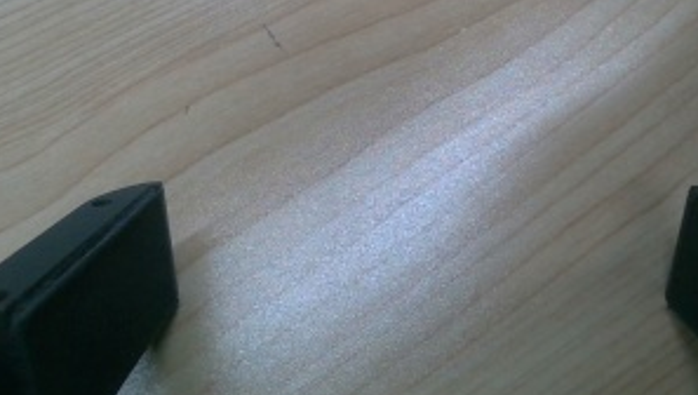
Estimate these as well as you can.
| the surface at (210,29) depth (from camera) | 5.1 in |
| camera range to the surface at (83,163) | 4.6 in |
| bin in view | nope |
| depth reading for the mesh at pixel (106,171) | mesh not found |
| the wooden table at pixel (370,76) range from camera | 4.8 in |
